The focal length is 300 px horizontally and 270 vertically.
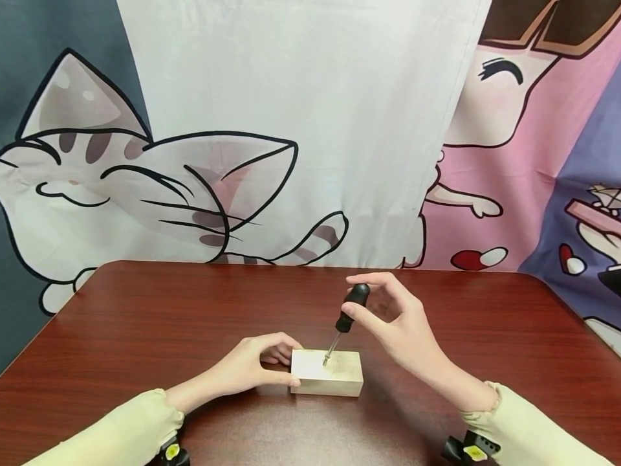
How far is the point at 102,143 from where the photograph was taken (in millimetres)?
487

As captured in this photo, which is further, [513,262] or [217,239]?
[513,262]

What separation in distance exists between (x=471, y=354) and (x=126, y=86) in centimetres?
72.3

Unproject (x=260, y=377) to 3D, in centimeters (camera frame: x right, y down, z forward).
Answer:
(-6.8, 21.7, 40.4)

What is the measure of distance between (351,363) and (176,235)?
0.439 metres

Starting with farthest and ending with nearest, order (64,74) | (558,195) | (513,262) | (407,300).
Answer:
1. (513,262)
2. (558,195)
3. (64,74)
4. (407,300)

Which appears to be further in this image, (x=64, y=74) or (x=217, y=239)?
(x=217, y=239)

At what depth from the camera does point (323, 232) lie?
627 millimetres

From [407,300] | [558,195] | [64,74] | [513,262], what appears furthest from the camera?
[513,262]

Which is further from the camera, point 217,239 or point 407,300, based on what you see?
point 217,239

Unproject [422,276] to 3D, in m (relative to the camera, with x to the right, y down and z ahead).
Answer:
(0.257, 0.112, 0.718)

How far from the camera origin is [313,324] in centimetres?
56.3

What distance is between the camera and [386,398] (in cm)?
44.8

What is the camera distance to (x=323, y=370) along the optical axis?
1.414 feet

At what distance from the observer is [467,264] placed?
713 millimetres

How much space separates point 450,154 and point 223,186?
1.331 feet

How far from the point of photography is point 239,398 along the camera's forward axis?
0.439m

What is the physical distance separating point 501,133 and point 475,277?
0.352 m

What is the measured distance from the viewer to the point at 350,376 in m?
0.428

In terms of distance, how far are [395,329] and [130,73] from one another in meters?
0.531

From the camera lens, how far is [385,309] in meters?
0.395

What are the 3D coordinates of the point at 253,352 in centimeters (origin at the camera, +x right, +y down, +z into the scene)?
(-8.1, 18.7, 42.1)

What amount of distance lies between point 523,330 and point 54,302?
2.850ft
